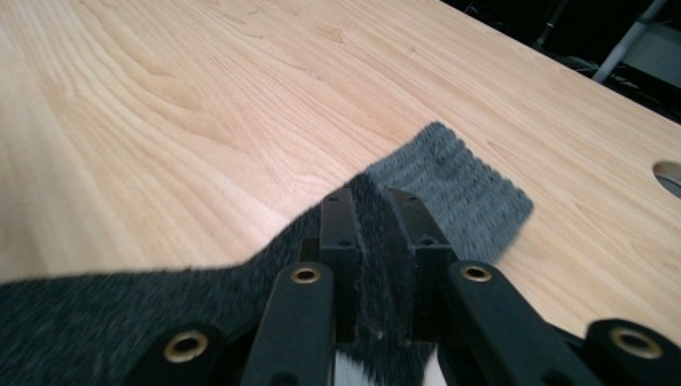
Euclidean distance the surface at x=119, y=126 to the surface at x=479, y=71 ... 316 mm
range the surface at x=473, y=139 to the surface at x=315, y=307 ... 249 mm
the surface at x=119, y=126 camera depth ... 238 mm
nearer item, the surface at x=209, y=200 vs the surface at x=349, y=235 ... the surface at x=349, y=235
